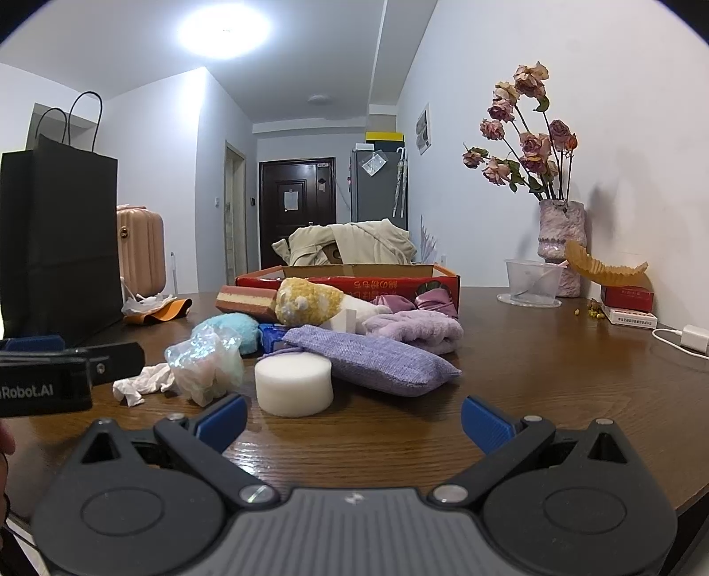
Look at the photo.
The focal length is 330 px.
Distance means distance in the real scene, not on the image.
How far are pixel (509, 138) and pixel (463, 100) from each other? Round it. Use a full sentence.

The Euclidean distance from pixel (509, 138) to pixel (463, 100) measures 0.6m.

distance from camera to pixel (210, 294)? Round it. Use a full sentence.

From where the picture was taken, pixel (210, 294) is about 0.8m away.

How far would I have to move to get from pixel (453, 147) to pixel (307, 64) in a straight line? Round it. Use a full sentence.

The distance of pixel (453, 147) from pixel (307, 64) is about 2.1m.

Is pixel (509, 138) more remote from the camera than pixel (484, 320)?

Yes

